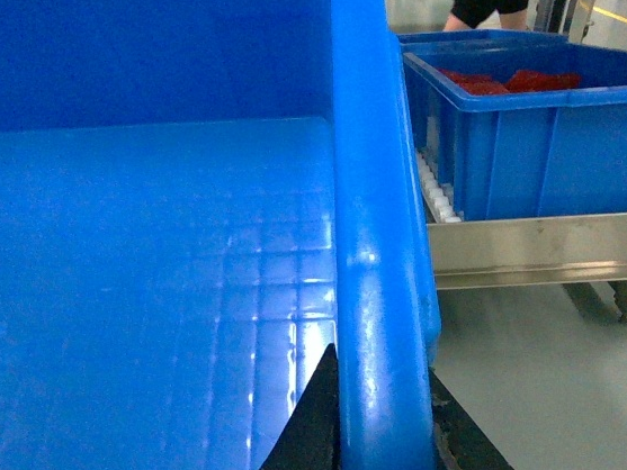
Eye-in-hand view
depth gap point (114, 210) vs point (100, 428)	7 cm
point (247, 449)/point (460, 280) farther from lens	point (460, 280)
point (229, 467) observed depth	21 cm
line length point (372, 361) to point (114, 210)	26 cm
